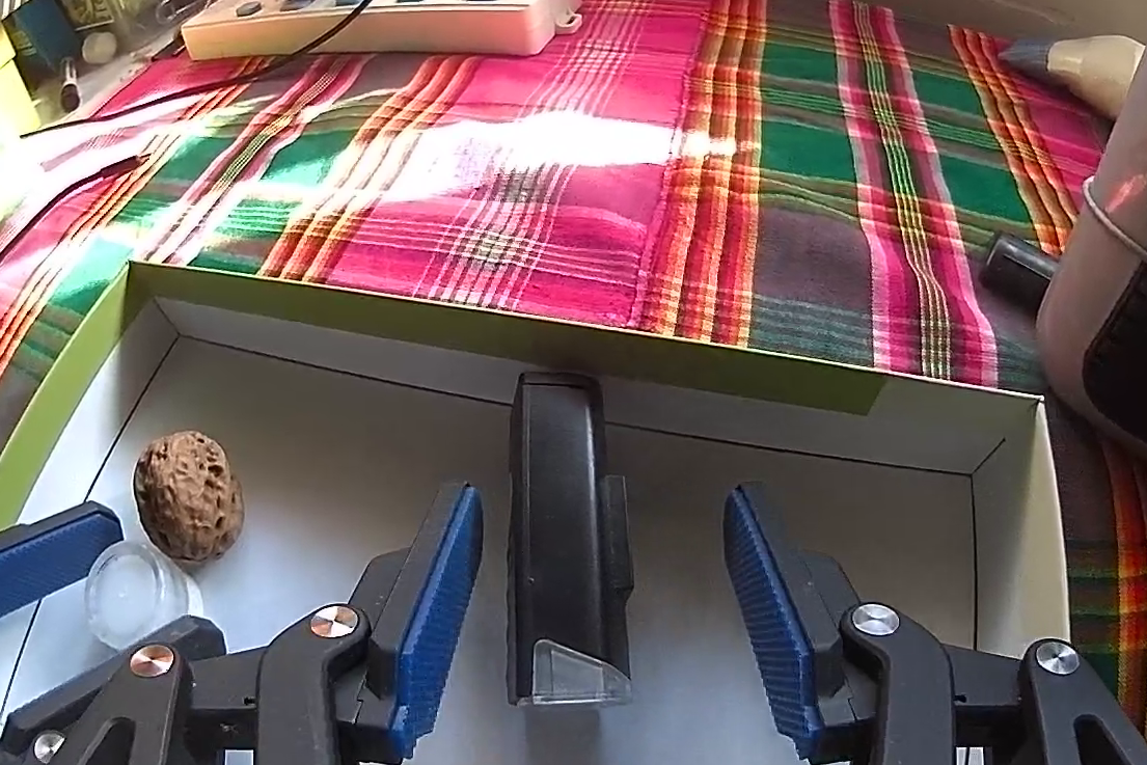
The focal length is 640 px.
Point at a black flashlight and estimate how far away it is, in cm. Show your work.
Position in the image: (566, 545)
Endpoints: (508, 539), (627, 541)
Size in the image = √((627 - 508)² + (541 - 539)²) = 119 px
Real size ≈ 2.2 cm
Depth = focal length × real size / size in the image = 640 × 2.2 / 119 = 11.8 cm
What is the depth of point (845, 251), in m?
0.19
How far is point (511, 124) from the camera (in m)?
0.24
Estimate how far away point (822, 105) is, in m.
0.25
